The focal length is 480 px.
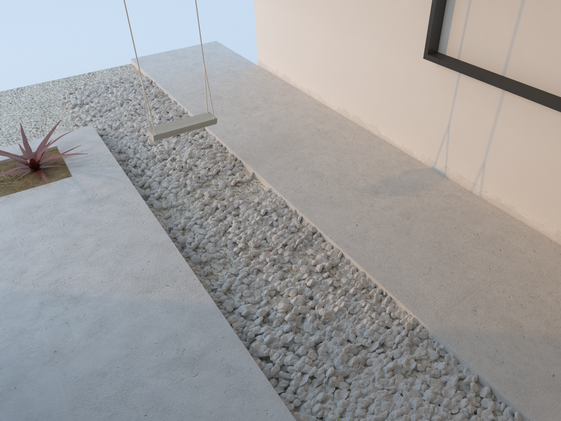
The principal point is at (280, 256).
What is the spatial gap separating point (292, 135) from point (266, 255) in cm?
150

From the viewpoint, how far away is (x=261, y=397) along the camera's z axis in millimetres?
2025

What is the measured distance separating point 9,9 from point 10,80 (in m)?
4.57

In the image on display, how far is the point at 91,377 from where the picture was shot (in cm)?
213

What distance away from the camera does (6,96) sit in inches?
194

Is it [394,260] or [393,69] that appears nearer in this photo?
[394,260]

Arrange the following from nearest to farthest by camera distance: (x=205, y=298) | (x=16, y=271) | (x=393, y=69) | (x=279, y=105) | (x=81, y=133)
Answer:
(x=205, y=298)
(x=16, y=271)
(x=393, y=69)
(x=81, y=133)
(x=279, y=105)

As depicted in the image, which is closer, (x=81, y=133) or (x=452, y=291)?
(x=452, y=291)

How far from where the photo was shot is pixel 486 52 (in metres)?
2.75

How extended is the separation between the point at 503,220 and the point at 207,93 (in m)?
2.99

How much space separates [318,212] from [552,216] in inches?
53.7

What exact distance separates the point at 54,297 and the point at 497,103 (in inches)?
106

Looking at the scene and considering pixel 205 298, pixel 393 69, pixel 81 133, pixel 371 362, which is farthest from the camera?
pixel 81 133

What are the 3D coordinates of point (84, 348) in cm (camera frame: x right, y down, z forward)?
(-92, 43, 226)

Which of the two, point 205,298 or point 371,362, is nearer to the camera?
point 371,362

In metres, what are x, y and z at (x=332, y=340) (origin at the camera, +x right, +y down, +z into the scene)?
(0.25, 0.41, 2.33)

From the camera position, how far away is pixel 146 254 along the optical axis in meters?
2.76

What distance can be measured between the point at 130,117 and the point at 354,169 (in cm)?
217

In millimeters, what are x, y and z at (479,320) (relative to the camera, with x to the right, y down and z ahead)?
(979, 319, 2383)

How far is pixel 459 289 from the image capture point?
255 cm

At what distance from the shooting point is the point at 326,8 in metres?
3.86

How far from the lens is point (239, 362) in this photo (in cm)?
217

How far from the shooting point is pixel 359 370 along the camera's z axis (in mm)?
2216
